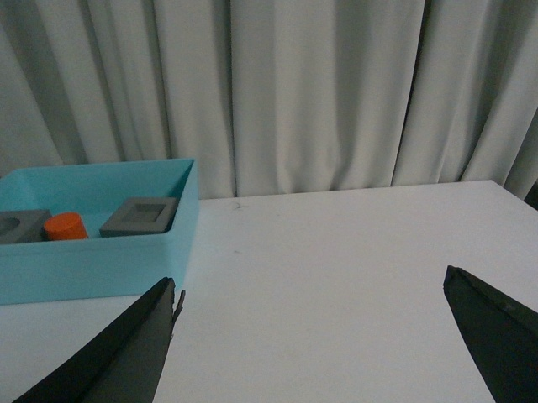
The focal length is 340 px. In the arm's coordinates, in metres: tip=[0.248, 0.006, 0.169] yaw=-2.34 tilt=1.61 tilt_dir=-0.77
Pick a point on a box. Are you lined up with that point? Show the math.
Box: at (154, 259)
Where the gripper would land if it went straight down: below the picture
Error right in the picture ≈ -0.161 m
Error up in the picture ≈ 0.266 m
Picture right, in the arm's axes = (cos(yaw), sin(yaw)) = (cos(-2.34), sin(-2.34)) = (-0.696, -0.718)
Picture up, in the arm's axes = (-sin(yaw), cos(yaw)) = (0.718, -0.696)
Move = error right × picture right + error up × picture up = -0.161 × (-0.696, -0.718) + 0.266 × (0.718, -0.696) = (0.303, -0.070) m
New position = tip + move = (0.248, 0.006) + (0.303, -0.070) = (0.551, -0.064) m
Length of the move = √(0.303² + (-0.070)²) = 0.311 m
Lined up (within 0.02 m)? 0.311 ≥ 0.02, so no
